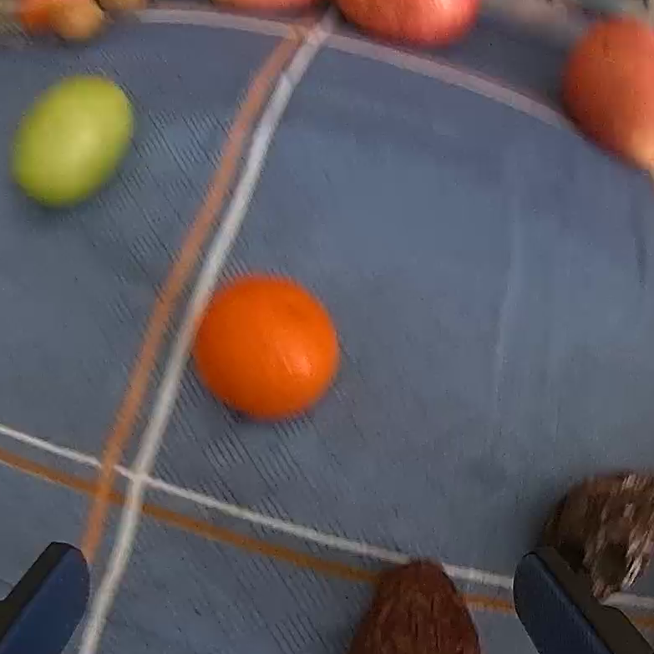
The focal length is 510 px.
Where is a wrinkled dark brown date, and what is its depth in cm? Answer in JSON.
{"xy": [415, 643], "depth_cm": 11.2}
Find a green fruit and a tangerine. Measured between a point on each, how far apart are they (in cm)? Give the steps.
Green fruit: at (72, 142), depth: about 14.5 cm
Tangerine: at (267, 346), depth: about 12.6 cm
Difference in the image plane: about 9.9 cm
Depth difference = 14.5 - 12.6 = 1.9 cm
Distance = sqrt(difference in the image plane^2 + depth difference^2) = sqrt(9.9^2 + 1.9^2) = 10.1 cm
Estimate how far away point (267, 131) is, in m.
0.182
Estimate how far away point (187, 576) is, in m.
0.133
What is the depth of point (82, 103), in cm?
14.4
